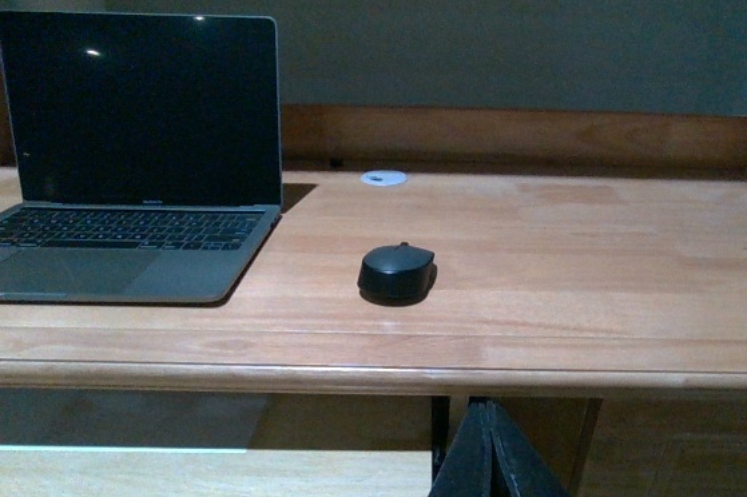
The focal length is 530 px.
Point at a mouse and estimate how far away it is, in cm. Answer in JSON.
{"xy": [398, 273], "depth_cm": 42.1}
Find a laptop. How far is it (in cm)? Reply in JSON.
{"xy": [104, 214], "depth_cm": 57.9}
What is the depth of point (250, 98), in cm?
57.0
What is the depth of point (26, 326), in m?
0.398
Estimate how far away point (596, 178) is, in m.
0.735
